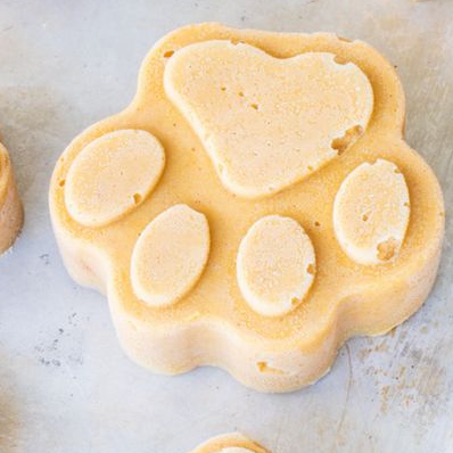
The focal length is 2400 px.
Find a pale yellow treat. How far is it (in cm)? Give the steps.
Pixel: (250, 206)
Opposite edges: (57, 236), (435, 180)
Span in pixels = sqrt((435 - 57)^2 + (236 - 180)^2) = 382 px
True span: about 5.4 cm
Distance from the camera = focal length * true span / span in pixels = 2400 * 5.4 / 382 = 33.9 cm
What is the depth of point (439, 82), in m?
0.361
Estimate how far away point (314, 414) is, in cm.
34.0
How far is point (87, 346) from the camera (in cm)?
34.5
